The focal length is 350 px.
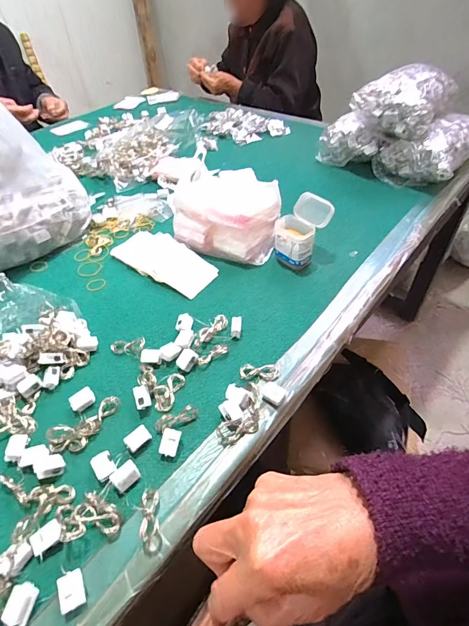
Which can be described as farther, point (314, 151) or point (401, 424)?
point (314, 151)

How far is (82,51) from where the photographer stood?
2.058 meters

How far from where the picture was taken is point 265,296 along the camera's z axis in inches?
22.51

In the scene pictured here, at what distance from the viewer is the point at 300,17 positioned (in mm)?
1171

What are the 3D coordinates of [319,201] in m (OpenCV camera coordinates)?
(0.141, -0.184, 0.584)

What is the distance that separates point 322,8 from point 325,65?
0.207m

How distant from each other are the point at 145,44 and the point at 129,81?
0.234 m

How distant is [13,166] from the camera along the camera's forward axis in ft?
2.046

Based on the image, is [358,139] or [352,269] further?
[358,139]

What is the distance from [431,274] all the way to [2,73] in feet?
5.240

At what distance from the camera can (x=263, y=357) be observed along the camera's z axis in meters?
0.489

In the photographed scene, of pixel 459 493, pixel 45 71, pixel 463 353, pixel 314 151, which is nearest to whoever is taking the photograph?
pixel 459 493

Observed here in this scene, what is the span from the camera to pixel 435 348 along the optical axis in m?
1.179

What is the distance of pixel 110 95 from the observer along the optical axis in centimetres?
225.0

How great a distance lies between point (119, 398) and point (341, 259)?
427 millimetres

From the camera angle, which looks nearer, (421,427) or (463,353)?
(421,427)

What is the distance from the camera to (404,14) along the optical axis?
1378mm

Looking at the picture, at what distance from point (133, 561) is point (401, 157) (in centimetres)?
84.2

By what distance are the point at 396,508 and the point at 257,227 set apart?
480 mm

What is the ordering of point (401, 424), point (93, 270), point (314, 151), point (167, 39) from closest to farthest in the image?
point (93, 270)
point (401, 424)
point (314, 151)
point (167, 39)

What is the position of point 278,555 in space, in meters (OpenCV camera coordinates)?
(0.025, 0.139, 0.203)

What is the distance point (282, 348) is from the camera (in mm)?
496

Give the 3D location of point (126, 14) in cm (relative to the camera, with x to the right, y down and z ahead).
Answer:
(-65.0, -178.9, 211.5)
